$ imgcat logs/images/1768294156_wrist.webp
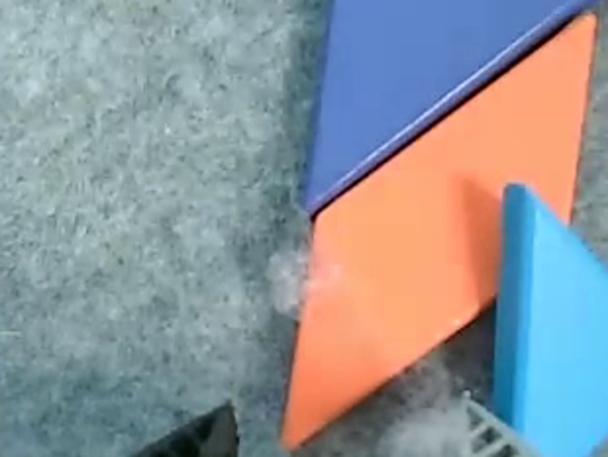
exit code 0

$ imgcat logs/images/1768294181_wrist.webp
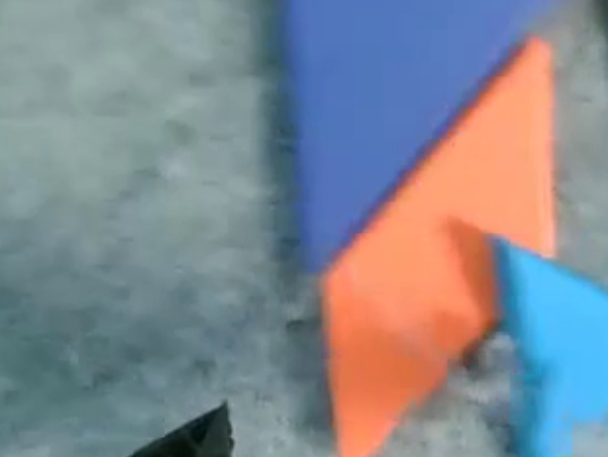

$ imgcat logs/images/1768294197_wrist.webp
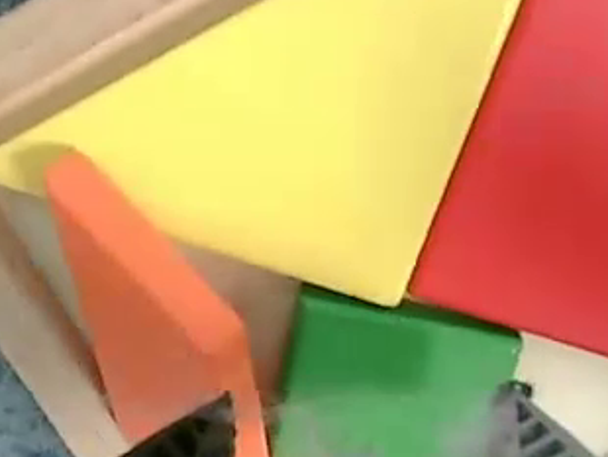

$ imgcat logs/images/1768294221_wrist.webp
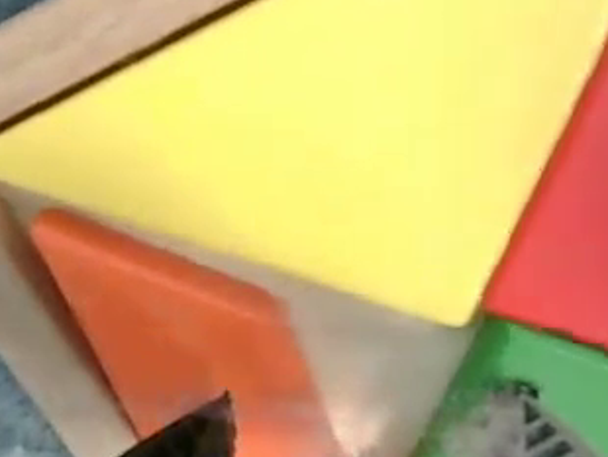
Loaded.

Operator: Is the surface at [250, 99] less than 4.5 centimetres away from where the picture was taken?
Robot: No
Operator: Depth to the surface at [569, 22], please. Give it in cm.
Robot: 10.3
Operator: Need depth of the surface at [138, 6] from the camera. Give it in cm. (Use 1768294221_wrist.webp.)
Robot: 10.3
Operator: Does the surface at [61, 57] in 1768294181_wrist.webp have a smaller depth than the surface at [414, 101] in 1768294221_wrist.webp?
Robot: No
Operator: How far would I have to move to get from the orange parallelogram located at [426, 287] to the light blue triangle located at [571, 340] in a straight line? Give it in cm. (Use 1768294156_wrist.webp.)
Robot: 2.1
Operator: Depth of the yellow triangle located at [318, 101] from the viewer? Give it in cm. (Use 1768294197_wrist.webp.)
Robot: 12.7
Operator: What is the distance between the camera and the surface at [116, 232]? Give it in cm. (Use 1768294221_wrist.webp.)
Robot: 11.6
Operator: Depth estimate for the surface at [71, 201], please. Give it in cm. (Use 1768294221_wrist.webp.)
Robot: 11.2
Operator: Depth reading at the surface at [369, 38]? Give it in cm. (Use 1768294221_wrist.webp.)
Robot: 10.3
